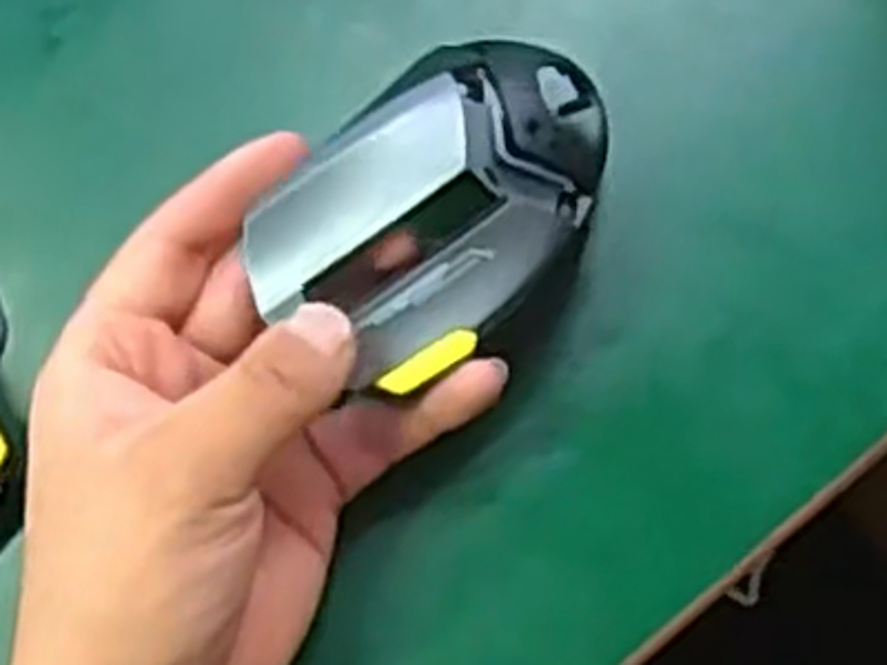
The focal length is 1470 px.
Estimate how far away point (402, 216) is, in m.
0.365
